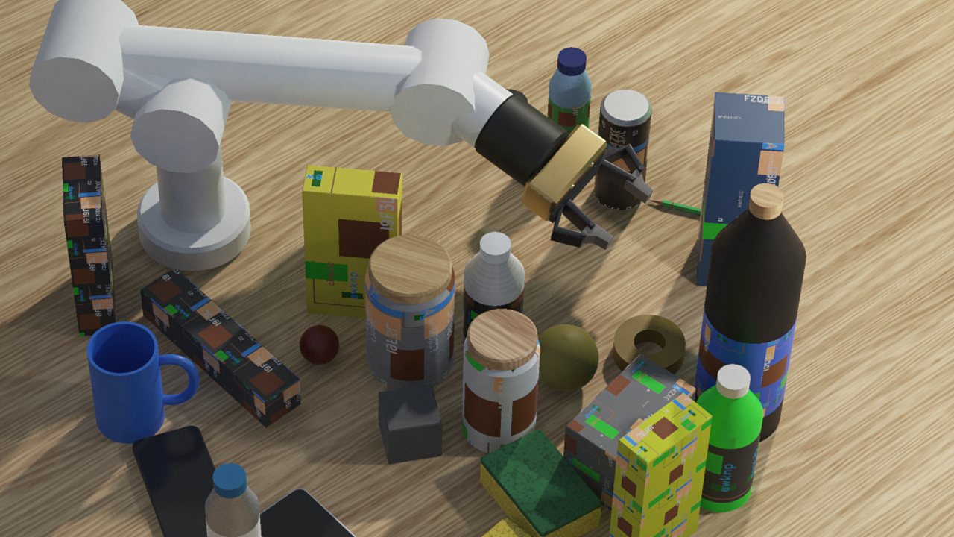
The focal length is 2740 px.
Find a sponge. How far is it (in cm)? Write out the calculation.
Location: (539, 488)
Opposite edges: (509, 517), (571, 465)
Size in the image = sqrt((571 - 509)**2 + (517 - 465)**2) = 81 px
Actual size ~ 7.8 cm
Depth = focal length * actual size / size in the image = 2740 * 7.8 / 81 = 263.9 cm
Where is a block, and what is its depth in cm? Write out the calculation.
Location: (410, 424)
Opposite edges: (404, 387), (416, 460)
Size in the image = sqrt((416 - 404)**2 + (460 - 387)**2) = 74 px
Actual size ~ 7.1 cm
Depth = focal length * actual size / size in the image = 2740 * 7.1 / 74 = 262.9 cm
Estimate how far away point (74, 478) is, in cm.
263.8
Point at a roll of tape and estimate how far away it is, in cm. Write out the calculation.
Location: (651, 333)
Opposite edges: (613, 341), (685, 345)
Size in the image = sqrt((685 - 613)**2 + (345 - 341)**2) = 72 px
Actual size ~ 7.2 cm
Depth = focal length * actual size / size in the image = 2740 * 7.2 / 72 = 274.0 cm
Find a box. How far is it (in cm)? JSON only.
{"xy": [662, 473], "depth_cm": 247.5}
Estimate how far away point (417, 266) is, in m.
2.63
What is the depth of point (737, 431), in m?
2.54
